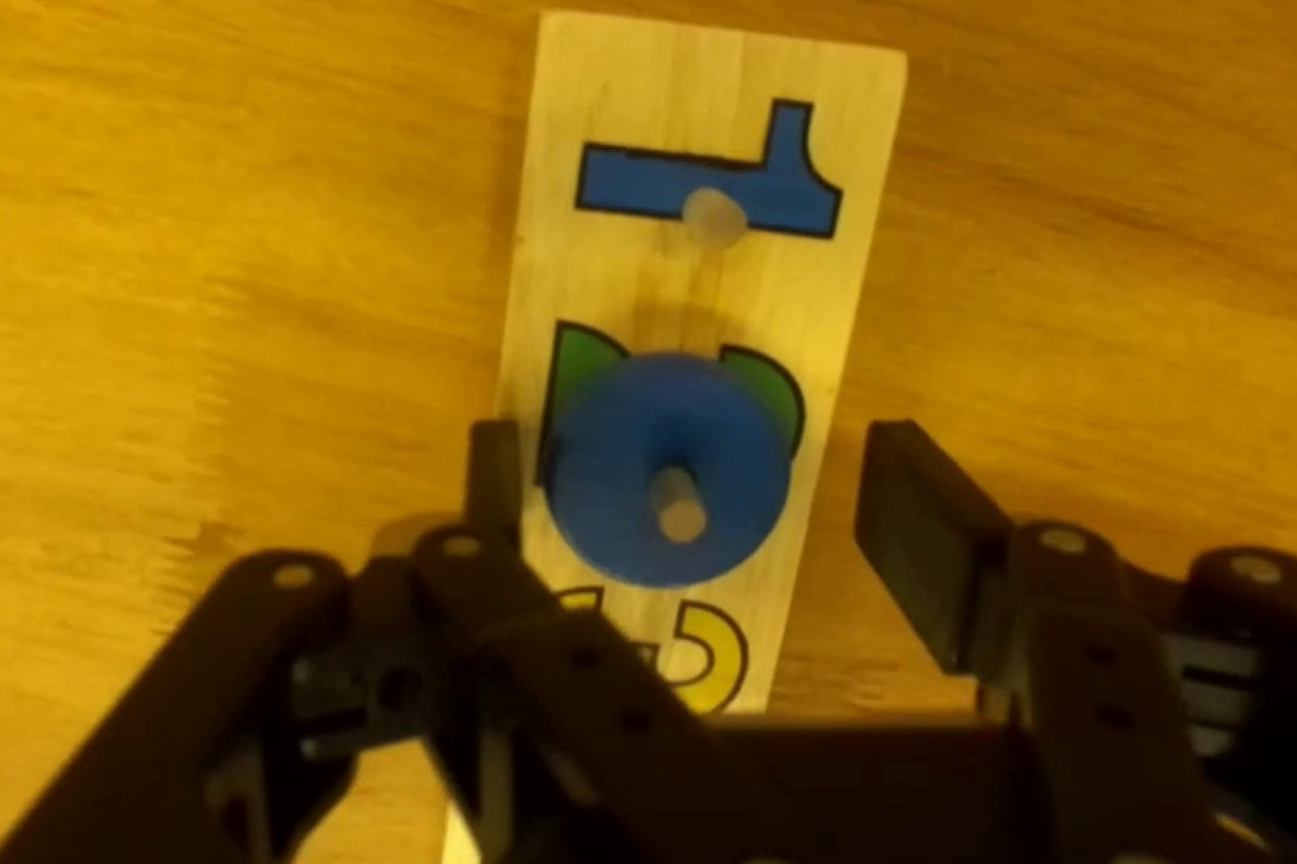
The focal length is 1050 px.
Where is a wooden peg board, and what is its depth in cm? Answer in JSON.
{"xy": [670, 104], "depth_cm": 15.4}
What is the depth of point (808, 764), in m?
0.09
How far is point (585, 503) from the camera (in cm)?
15.8
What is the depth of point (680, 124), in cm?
15.5
